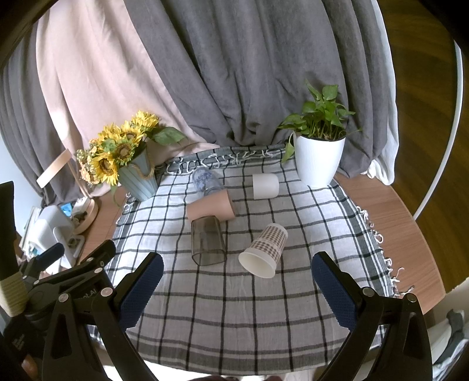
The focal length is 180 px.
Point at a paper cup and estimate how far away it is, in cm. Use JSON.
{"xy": [261, 258], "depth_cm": 28.2}
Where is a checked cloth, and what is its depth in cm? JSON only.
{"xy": [215, 319], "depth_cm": 27.4}
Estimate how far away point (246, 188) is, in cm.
51.1
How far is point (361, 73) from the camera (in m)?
0.266
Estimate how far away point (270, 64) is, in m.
0.380
